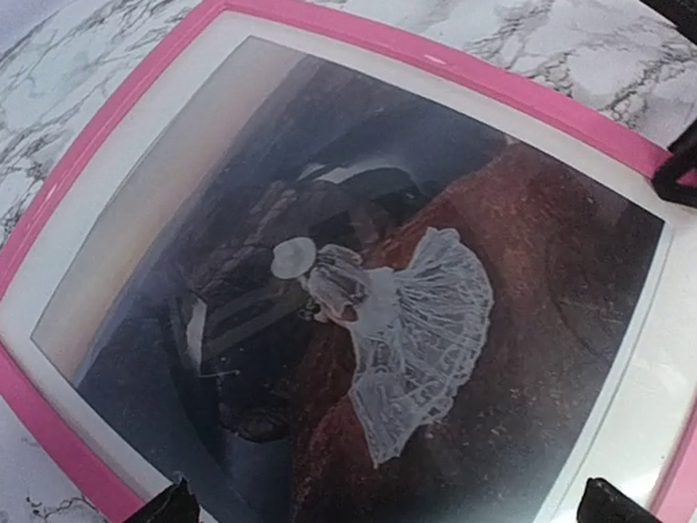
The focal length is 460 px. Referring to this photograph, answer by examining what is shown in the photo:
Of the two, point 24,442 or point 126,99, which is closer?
point 24,442

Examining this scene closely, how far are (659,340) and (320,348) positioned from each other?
0.574 ft

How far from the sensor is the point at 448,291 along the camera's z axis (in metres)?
0.213

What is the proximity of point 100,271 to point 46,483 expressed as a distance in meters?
0.139

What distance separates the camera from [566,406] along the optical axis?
18.7 cm

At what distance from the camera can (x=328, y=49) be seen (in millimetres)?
278

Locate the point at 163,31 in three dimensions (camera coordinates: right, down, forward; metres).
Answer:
(-0.159, -0.195, 0.333)

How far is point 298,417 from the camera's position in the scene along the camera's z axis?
20.3 centimetres

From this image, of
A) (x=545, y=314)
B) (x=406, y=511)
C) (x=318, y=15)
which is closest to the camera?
(x=406, y=511)

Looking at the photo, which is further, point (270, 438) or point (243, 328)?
point (243, 328)

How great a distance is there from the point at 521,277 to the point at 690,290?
10.3 centimetres

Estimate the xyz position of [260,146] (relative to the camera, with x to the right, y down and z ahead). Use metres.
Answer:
(-0.052, -0.067, 0.258)

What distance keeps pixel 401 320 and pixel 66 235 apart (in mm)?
221

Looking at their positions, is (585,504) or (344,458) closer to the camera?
(585,504)

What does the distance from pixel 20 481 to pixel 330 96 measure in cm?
31.8

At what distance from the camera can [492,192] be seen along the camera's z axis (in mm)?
227

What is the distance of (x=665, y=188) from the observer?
0.672 feet

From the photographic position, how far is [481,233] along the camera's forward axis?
0.220 metres

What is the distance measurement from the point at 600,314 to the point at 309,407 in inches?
5.83

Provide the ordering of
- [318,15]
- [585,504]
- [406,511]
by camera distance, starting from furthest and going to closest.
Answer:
[318,15]
[406,511]
[585,504]

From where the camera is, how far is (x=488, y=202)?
22.6 cm

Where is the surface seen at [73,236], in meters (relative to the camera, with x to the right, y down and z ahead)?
(-0.179, -0.017, 0.259)

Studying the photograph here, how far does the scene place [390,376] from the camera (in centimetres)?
20.3
